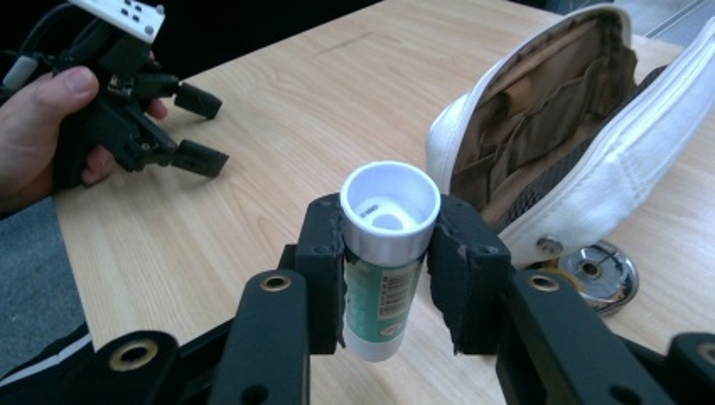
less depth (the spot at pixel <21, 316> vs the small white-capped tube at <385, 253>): small white-capped tube at <385, 253>
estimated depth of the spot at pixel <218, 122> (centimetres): 37.4
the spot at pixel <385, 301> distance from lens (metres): 0.107
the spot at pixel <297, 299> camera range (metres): 0.065
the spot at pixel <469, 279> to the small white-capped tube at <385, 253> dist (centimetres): 2.2
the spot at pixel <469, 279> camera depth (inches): 3.0
